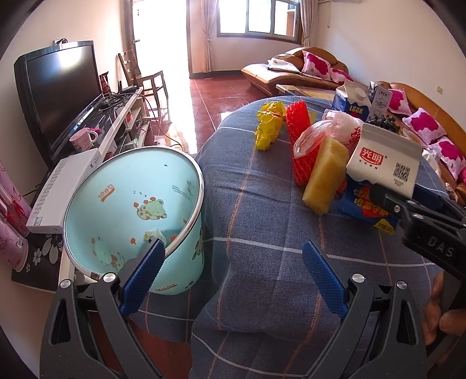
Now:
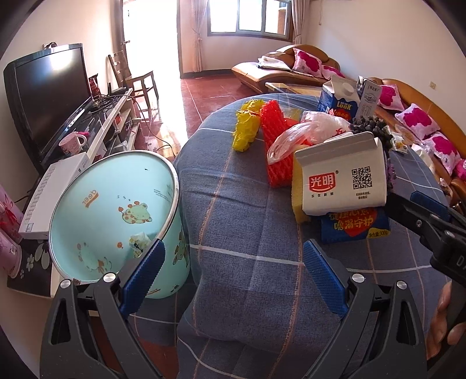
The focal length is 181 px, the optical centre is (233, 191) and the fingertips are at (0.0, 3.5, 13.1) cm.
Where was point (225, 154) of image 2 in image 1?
[248, 152]
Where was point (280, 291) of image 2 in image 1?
[306, 280]
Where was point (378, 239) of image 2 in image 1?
[389, 234]
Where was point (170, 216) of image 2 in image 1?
[197, 209]
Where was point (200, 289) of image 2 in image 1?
[228, 281]
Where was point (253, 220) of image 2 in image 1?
[279, 214]
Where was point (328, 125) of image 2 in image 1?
[348, 123]
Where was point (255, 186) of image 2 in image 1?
[278, 182]
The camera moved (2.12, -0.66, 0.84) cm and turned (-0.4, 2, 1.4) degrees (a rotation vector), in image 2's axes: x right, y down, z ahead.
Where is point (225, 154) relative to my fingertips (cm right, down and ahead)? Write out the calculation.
Same point in image 1: (248, 152)
Lens distortion: small
With the camera's turn undone = (248, 152) rotated by (0.4, -2, -1.4) degrees = (241, 150)
Disparity in x = 241 − 225 = 16 px
Pixels from centre = 241 − 233 = 8 px
Depth = (focal length × move right − pixels from centre × move ahead) ÷ disparity = (181 × 2.12 − 8 × 0.84) ÷ 16 = (383.72 − 6.72) ÷ 16 = 377 ÷ 16 = 23.6 cm
Right of the camera = (x − centre x) × depth ÷ focal length = (225 − 233) × 23.6 ÷ 181 = -1.0 cm
Down from the camera = (y − centre y) × depth ÷ focal length = (154 − 191) × 23.6 ÷ 181 = -4.8 cm
Offset = (right, down, depth) − fingertips = (-1.0, -4.8, 23.6) − (0.0, 3.5, 13.1) = (-1.0, -8.3, 10.5) cm
Would closing now pinch that exact spot? no
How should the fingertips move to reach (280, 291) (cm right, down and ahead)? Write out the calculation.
Same point in image 1: (306, 280)
Lens distortion: too large to triangulate
Estimated depth ≈ 12.2 cm
Right of the camera ≈ 3.7 cm
Down from the camera ≈ 7.8 cm
Offset = (right, down, depth) − fingertips = (3.7, 7.8, 12.2) − (0.0, 3.5, 13.1) = (3.7, 4.3, -0.9) cm
Would closing now pinch that exact spot? no
